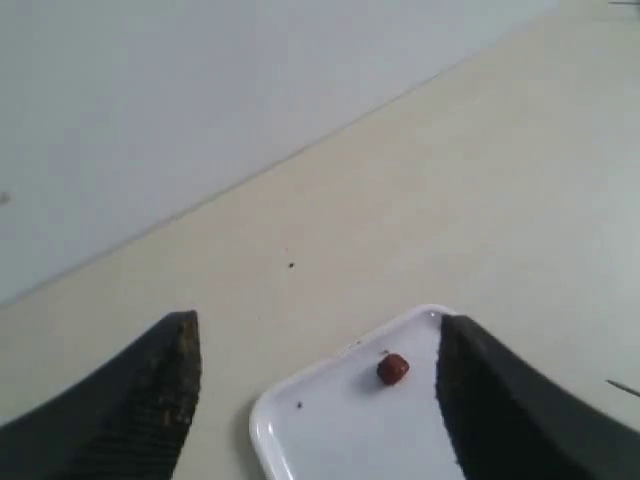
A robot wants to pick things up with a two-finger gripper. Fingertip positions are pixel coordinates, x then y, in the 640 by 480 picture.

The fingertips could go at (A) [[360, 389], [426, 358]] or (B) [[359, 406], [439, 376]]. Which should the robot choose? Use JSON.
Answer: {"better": "A", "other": "slips"}

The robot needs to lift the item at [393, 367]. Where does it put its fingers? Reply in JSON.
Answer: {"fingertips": [[373, 391], [410, 350]]}

